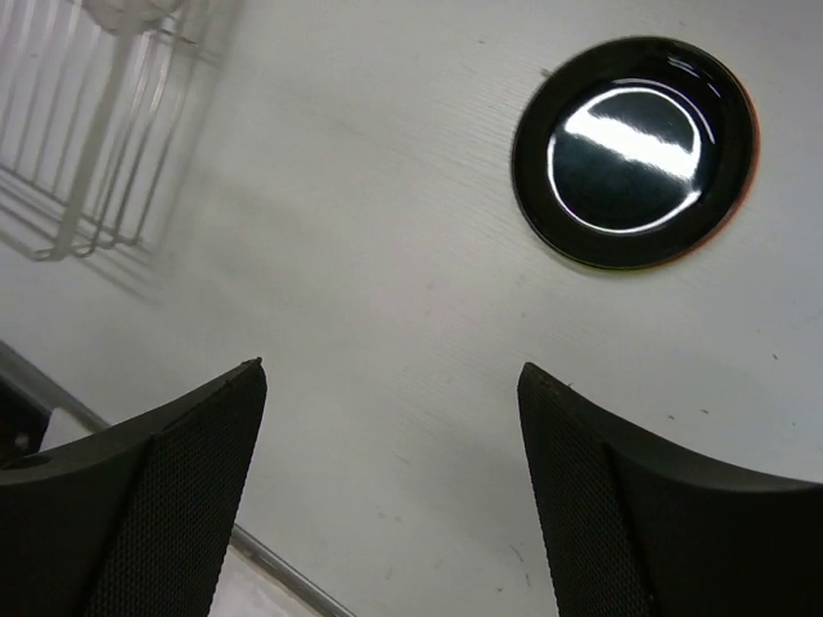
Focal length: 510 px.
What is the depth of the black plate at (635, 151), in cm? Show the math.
True span: about 14.7 cm
Edge pixels: (560, 67), (706, 237)
Span in the image = sqrt((706 - 560)^2 + (237 - 67)^2) = 224 px
Depth = focal length * true span / span in the image = 510 * 14.7 / 224 = 33.5 cm
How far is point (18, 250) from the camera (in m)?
0.564
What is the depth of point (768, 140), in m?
0.328
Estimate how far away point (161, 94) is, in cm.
48.3
